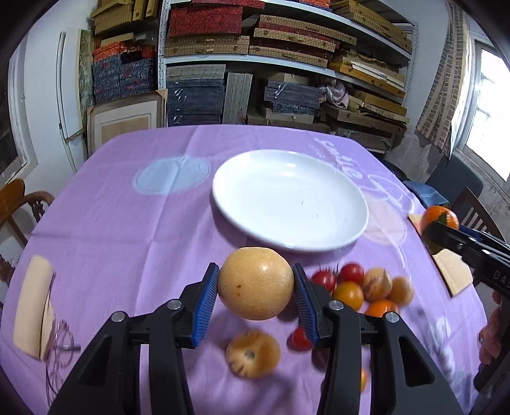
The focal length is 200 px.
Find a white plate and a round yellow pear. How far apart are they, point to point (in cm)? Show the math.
White plate: pixel (288, 166), depth ≈ 39.5 cm
Round yellow pear: pixel (255, 283), depth ≈ 9.6 cm
Offset in the image plane ≈ 15.6 cm
Depth offset = 39.5 - 9.6 = 29.9 cm
Distance = √(offset in the image plane² + depth offset²) = √(15.6² + 29.9²) = 33.7 cm
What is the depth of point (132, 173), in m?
0.363
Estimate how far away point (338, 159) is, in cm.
51.3
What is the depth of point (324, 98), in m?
1.251
